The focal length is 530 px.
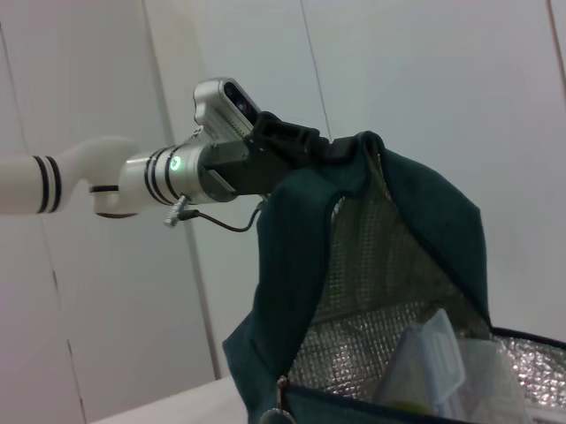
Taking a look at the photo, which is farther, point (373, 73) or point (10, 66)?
point (10, 66)

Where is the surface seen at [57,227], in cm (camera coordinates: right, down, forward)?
(-63.3, 3.6, 147.9)

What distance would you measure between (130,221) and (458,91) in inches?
45.00

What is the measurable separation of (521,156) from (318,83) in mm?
361

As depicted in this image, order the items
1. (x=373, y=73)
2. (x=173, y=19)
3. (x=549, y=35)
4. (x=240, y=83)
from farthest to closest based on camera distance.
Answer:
1. (x=173, y=19)
2. (x=240, y=83)
3. (x=373, y=73)
4. (x=549, y=35)

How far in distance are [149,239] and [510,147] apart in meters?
1.181

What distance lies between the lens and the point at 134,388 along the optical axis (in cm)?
152.0

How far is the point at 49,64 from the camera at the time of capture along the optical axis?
4.902 ft

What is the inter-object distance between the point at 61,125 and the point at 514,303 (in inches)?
51.24

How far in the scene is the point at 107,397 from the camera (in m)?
1.496

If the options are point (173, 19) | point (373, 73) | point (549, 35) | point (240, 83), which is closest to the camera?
point (549, 35)

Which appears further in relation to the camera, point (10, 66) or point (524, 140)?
point (10, 66)

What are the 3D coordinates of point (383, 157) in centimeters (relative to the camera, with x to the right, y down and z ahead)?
(7.1, -4.3, 40.4)

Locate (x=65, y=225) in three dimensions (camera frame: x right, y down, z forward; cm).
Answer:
(-61.6, 3.1, 148.5)

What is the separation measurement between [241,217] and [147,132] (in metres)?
0.540

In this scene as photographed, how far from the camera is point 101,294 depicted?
4.936 ft

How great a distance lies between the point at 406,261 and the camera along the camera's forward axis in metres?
0.426

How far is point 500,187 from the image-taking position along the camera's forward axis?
585mm

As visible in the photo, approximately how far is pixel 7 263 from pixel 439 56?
1.268 m

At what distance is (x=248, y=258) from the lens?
1.241 m

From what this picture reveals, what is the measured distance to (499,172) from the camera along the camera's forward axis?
1.914 feet

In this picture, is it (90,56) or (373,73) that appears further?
(90,56)

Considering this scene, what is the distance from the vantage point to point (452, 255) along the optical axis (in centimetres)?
41.4
